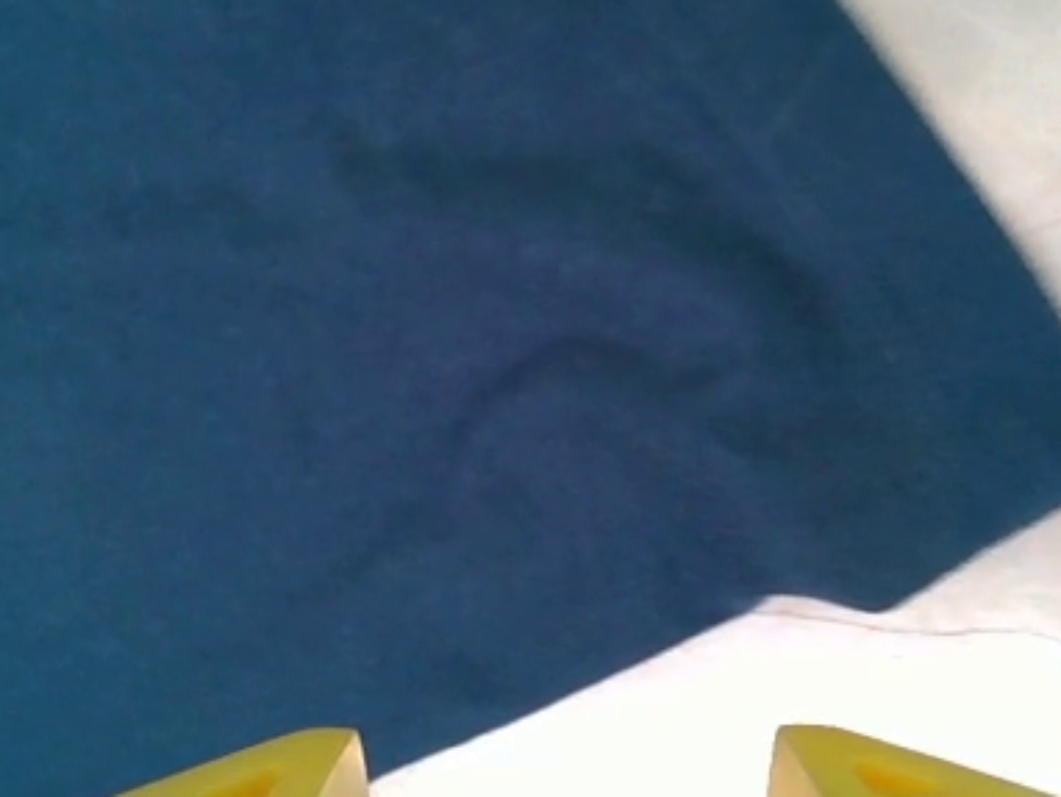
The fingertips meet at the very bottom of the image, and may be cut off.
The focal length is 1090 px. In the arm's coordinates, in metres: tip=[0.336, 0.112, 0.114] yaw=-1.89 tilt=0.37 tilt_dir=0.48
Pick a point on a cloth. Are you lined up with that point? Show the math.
Cloth: pixel (315, 242)
Spot straight below the gripper: (718, 458)
Offset right in the image: about -0.075 m
Offset up in the image: about 0.036 m
Image right, in the arm's axes = (cos(yaw), sin(yaw)) = (cos(-1.89), sin(-1.89)) = (-0.314, -0.949)
Image up, in the arm's axes = (-sin(yaw), cos(yaw)) = (0.949, -0.314)
Move = offset right * image right + offset up * image up = -0.075 * (-0.314, -0.949) + 0.036 * (0.949, -0.314) = (0.058, 0.060) m
Target = tip + move = (0.336, 0.112) + (0.058, 0.060) = (0.394, 0.172) m
Length of the move = sqrt(0.058^2 + 0.060^2) = 0.083 m
Lined up (within 0.02 m)? 0.083 >= 0.02, so no
